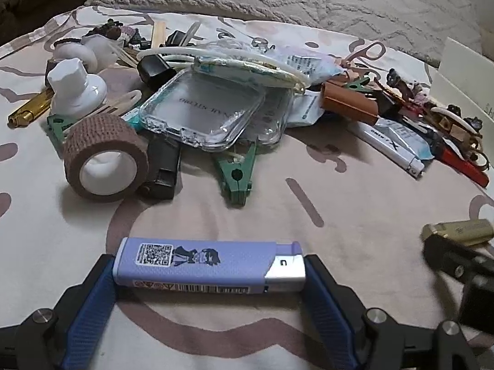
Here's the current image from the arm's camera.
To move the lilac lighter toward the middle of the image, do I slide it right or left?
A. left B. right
B.
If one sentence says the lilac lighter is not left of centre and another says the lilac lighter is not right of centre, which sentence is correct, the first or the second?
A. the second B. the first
A.
